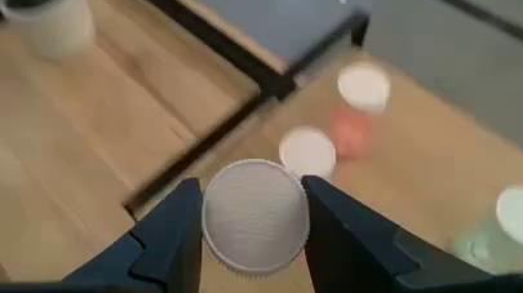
The pink bottle lies at roughly 0.216 m from the camera.
The width across the pink bottle works out to 0.022 m.
